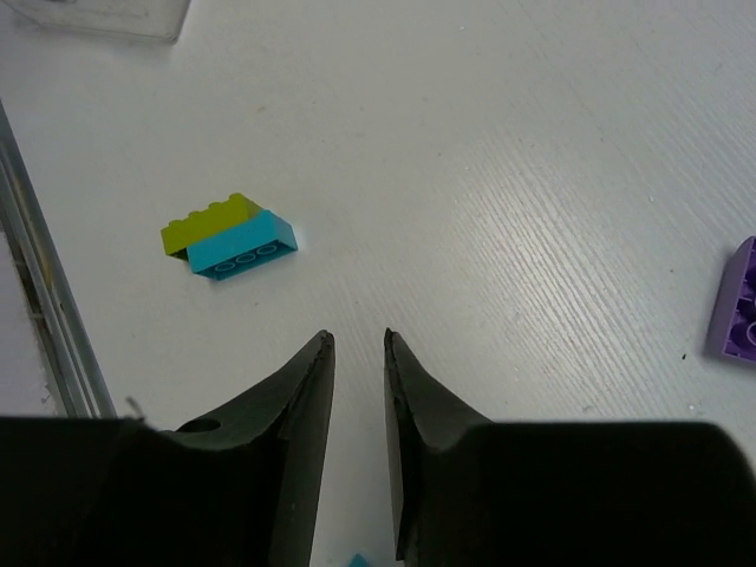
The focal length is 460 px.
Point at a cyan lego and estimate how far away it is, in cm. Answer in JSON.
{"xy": [258, 241], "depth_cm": 29.2}
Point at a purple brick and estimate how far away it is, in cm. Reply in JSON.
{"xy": [734, 319], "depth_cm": 23.3}
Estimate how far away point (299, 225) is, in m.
0.32
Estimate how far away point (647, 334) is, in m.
0.26
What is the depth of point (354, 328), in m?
0.30
